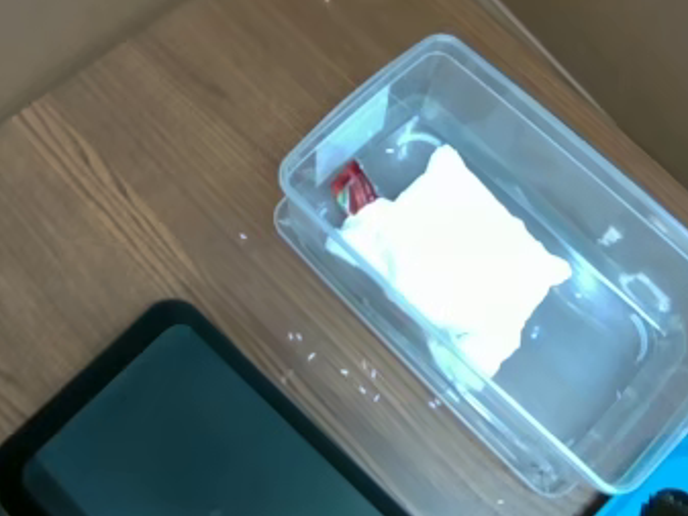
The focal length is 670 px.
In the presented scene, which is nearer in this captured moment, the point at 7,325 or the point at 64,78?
the point at 7,325

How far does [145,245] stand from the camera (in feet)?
1.777

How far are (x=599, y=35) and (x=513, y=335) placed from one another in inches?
11.14

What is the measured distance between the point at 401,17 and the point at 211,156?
23.4 centimetres

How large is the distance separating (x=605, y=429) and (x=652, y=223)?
164mm

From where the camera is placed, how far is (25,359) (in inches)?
19.72

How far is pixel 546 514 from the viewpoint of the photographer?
1.637ft

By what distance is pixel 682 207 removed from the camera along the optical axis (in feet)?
1.993

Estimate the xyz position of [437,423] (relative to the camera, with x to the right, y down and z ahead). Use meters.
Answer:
(0.073, 0.129, 0.515)

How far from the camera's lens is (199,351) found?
0.513 meters

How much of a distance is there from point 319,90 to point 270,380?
26.8cm

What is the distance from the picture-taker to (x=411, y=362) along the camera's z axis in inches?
20.69

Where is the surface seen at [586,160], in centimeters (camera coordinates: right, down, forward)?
(17.9, -7.2, 49.8)

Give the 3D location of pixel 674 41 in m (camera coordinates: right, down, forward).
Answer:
(0.264, -0.173, 0.540)

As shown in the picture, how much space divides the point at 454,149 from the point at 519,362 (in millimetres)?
192

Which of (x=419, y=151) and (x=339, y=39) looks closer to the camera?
(x=419, y=151)

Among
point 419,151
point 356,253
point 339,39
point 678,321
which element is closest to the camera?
point 356,253

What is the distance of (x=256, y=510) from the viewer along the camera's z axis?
18.76 inches

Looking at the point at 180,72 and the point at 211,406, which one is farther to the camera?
the point at 180,72

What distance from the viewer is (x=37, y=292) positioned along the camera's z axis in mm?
519

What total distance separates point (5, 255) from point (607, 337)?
494mm

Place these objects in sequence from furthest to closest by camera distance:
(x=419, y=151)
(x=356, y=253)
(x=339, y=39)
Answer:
(x=339, y=39) > (x=419, y=151) > (x=356, y=253)

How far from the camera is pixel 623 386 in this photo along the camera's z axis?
1.753 feet
